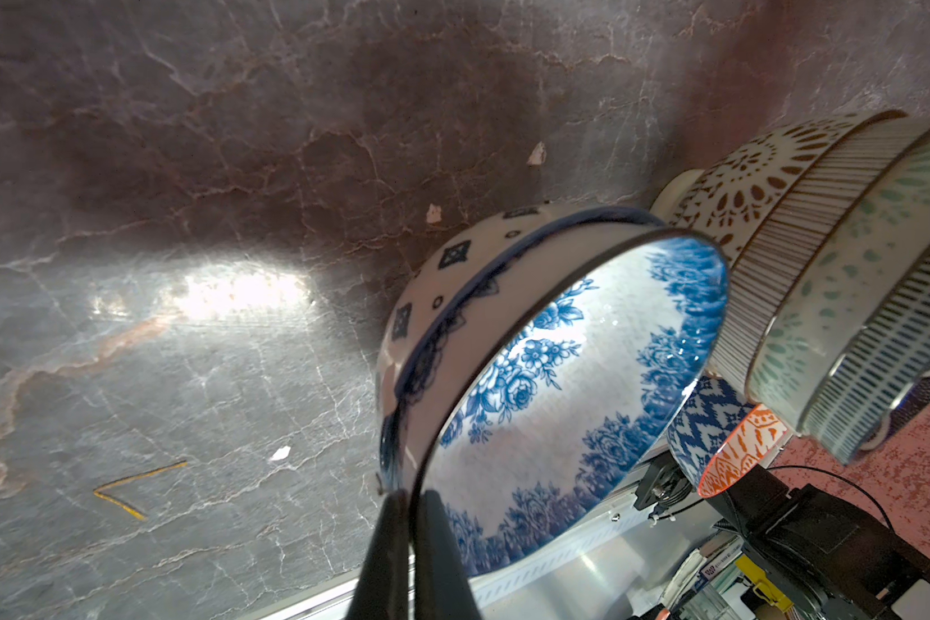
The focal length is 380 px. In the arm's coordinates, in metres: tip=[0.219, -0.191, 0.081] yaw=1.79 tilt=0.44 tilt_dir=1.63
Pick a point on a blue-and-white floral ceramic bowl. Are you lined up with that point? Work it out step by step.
Blue-and-white floral ceramic bowl: pixel (545, 379)
Where the gripper would land: (336, 344)
Gap right in the image ≈ 0.080 m
Gap up in the image ≈ -0.020 m
Image right, in the arm's axes = (cos(yaw), sin(yaw)) = (cos(1.79), sin(1.79)) = (-0.217, 0.976)
Image up, in the arm's axes = (-sin(yaw), cos(yaw)) = (-0.976, -0.217)
Move = gap right × image right + gap up × image up = 0.080 × (-0.217, 0.976) + (-0.020) × (-0.976, -0.217) = (0.002, 0.082) m
Target = tip + move = (0.219, -0.191) + (0.002, 0.082) = (0.221, -0.109) m
Distance to move = √(0.002² + 0.082²) = 0.082 m
Lined up (within 0.02 m)? 0.082 ≥ 0.02, so no
